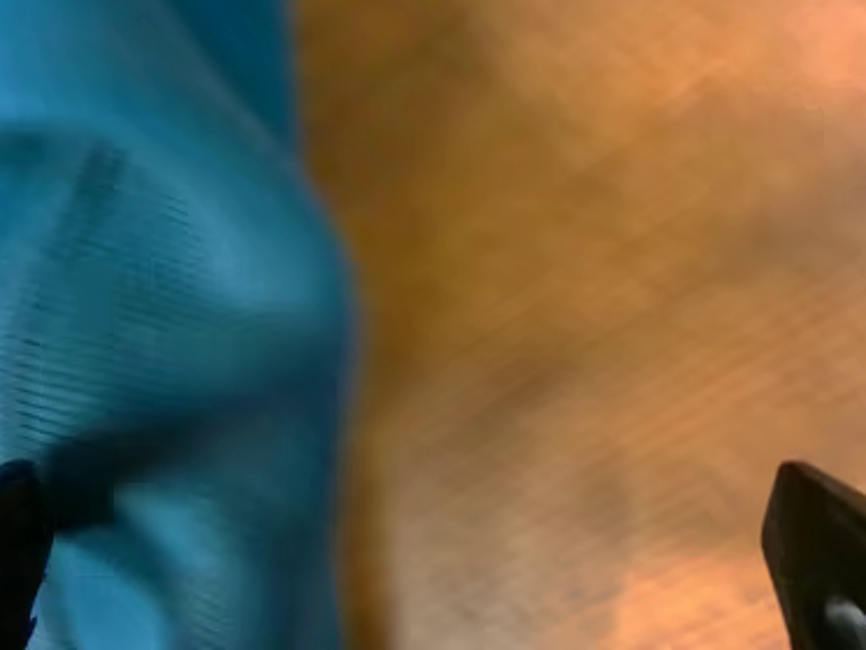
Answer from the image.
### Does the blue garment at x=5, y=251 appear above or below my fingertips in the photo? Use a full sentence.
In the photo, the blue garment at x=5, y=251 is above the fingertips.

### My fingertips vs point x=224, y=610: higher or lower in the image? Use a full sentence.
The fingertips are higher in the image.

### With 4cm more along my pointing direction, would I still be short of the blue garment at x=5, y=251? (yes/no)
no

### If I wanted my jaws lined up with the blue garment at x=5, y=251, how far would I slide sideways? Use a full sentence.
The side offset from the fingertips to the blue garment at x=5, y=251 works out to 0.053m left.

